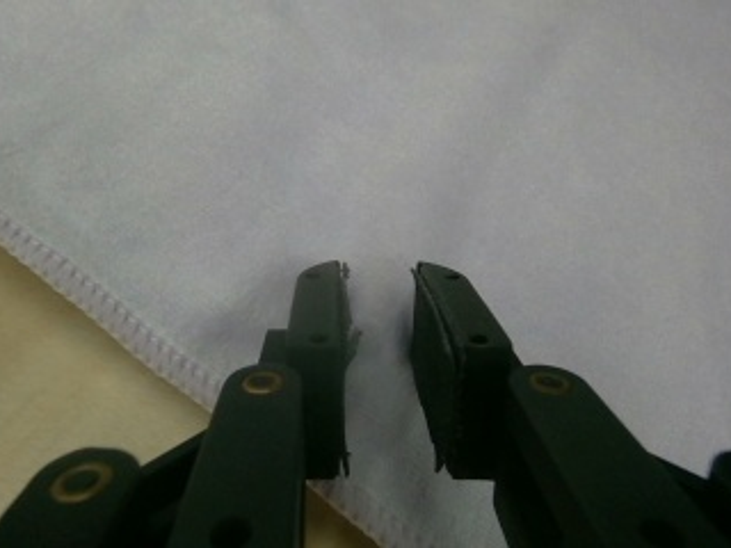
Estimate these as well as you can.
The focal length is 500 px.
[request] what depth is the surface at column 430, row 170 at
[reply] The distance from the camera to the surface at column 430, row 170 is 6.3 in.
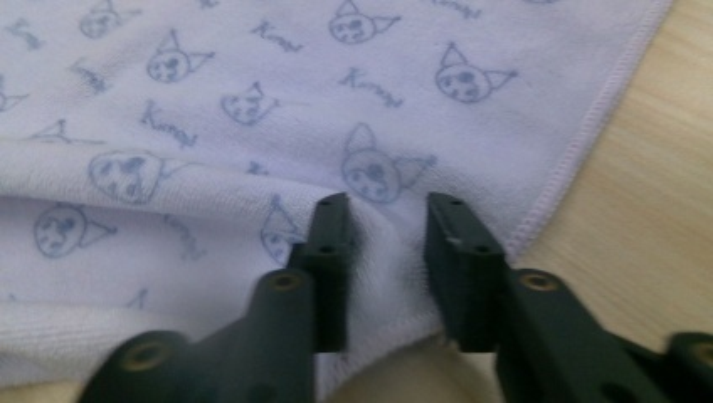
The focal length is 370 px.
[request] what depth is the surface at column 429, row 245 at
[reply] The distance from the camera to the surface at column 429, row 245 is 3.7 in.
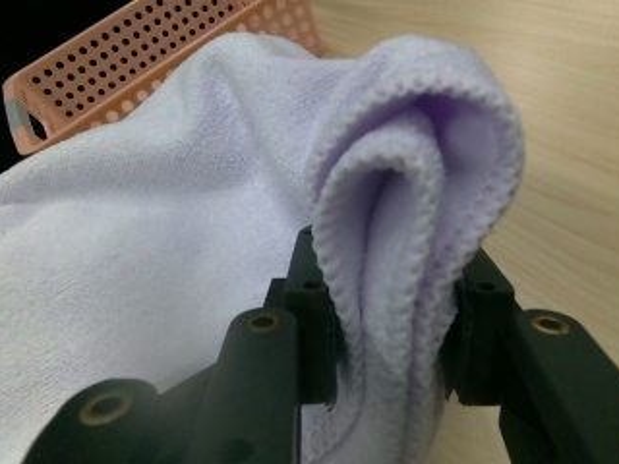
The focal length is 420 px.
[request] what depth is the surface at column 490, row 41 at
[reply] The distance from the camera to the surface at column 490, row 41 is 13.9 in.
